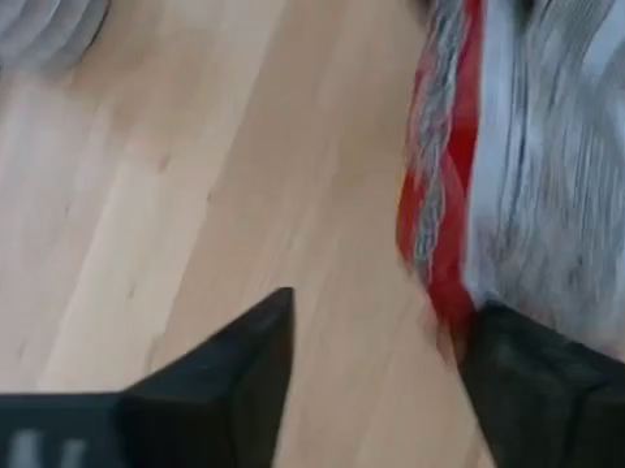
**Question:** gripper to the packet near (527, 170): go left or go right?
**Answer:** right

**Question:** In the gripper's own frame, where vertically is the packet near (527, 170) compared with the gripper's line of pointing? I need it in metres.
**Answer:** up by 0.034

**Question:** Along the gripper's pointing direction, how far is the fingertip plane from the packet near (527, 170)? I need it in metres.
**Answer:** 0.014

